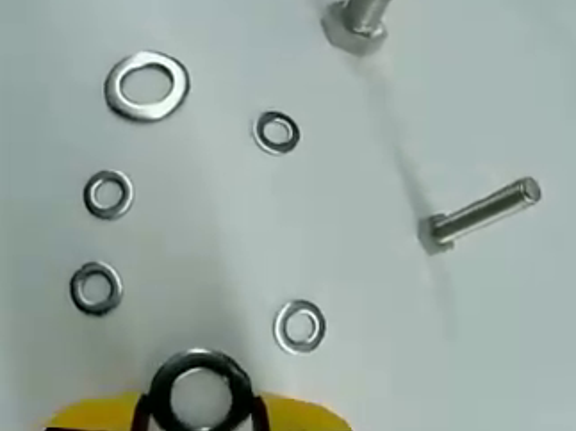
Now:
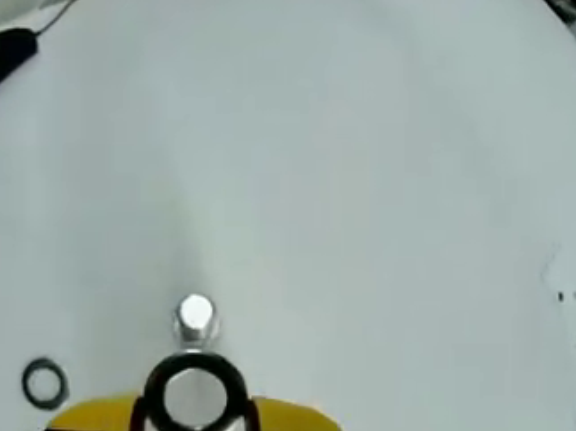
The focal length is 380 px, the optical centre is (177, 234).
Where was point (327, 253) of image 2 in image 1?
[450, 12]
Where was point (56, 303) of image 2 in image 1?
[162, 2]
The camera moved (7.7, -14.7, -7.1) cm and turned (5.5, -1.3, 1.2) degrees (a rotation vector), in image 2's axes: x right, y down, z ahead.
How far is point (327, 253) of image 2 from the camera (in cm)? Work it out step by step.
Match in image 1: (450, 12)
Lens distortion: too large to triangulate
Estimated depth ≈ 24.9 cm
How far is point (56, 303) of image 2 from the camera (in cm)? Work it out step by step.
Match in image 1: (162, 2)
Lens distortion: too large to triangulate
Estimated depth ≈ 24.7 cm
